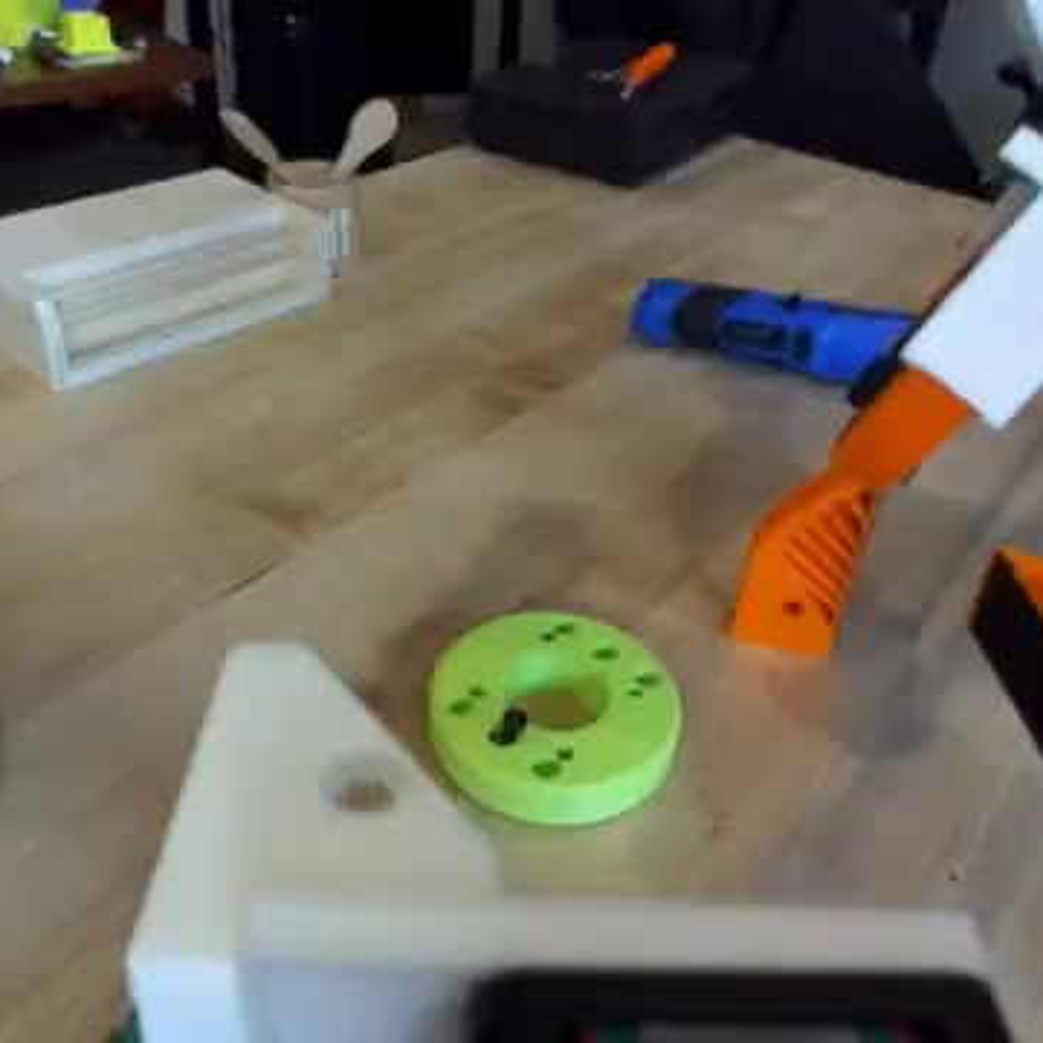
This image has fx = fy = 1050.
<question>How wide does the lime-green disc measure in mm?</question>
<answer>88</answer>
<question>distance from camera to the lime-green disc in mm?</question>
<answer>356</answer>
